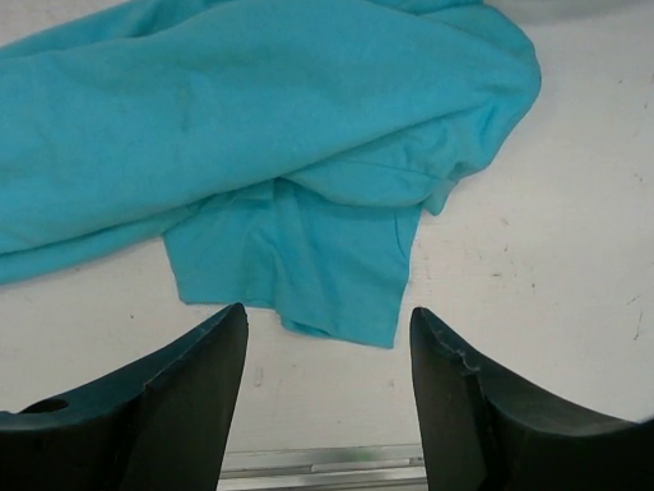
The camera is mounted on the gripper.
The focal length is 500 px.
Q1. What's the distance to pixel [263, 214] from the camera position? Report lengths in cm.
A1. 31.6 cm

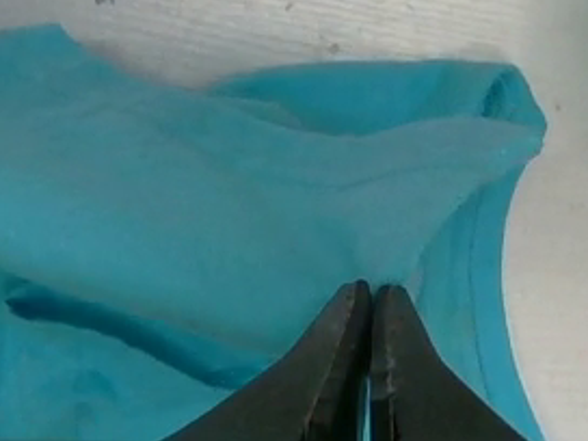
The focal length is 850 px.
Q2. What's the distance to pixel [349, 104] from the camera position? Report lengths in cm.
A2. 31.7 cm

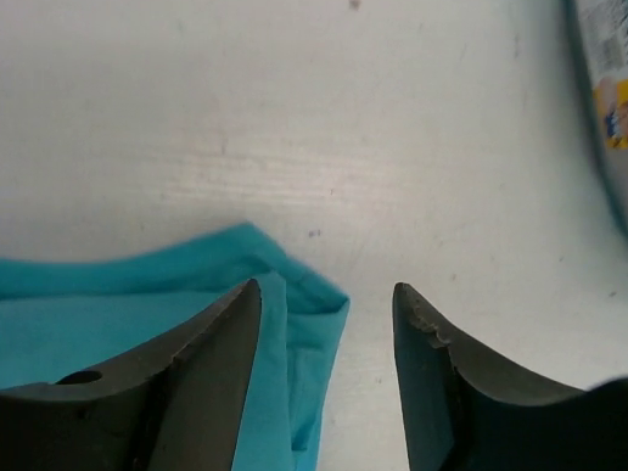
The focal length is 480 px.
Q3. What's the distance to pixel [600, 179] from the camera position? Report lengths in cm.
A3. 32.4 cm

